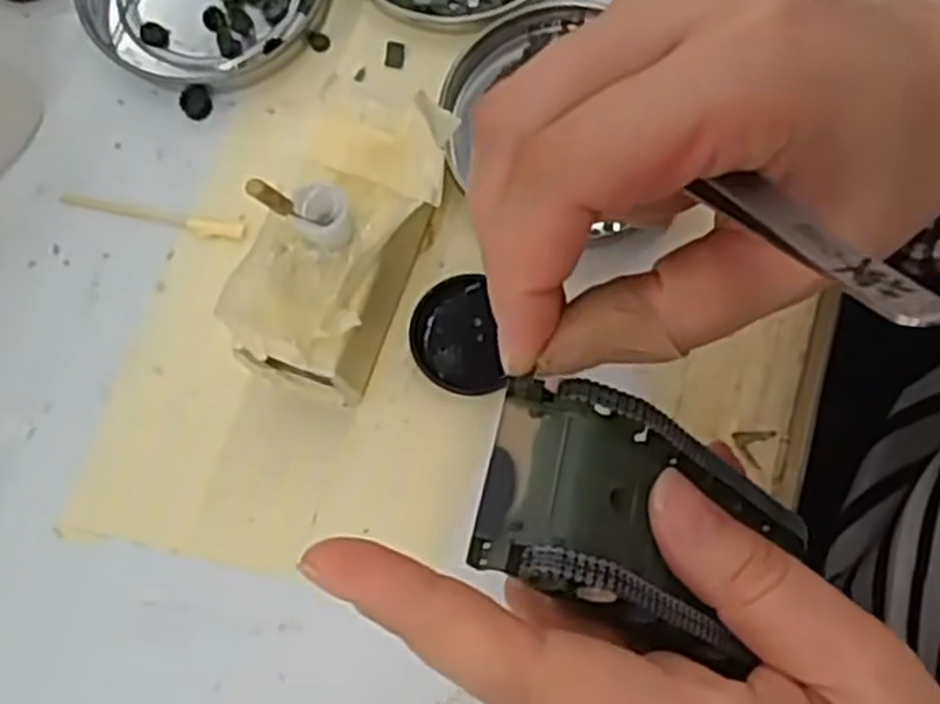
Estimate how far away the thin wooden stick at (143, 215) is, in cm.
28.3
